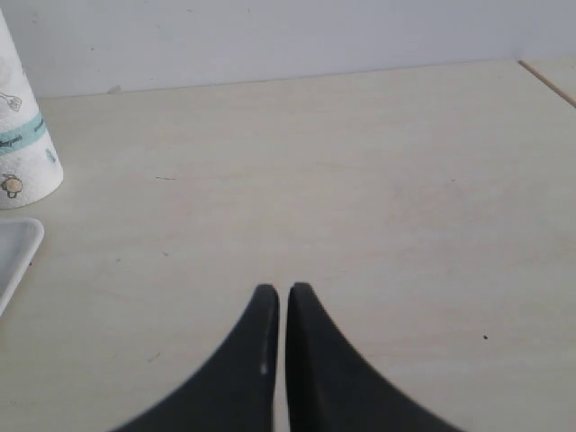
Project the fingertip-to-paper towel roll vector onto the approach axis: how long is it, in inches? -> About 12.5 inches along the axis.
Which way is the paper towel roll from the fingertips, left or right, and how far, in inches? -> 9.6 inches to the left, roughly.
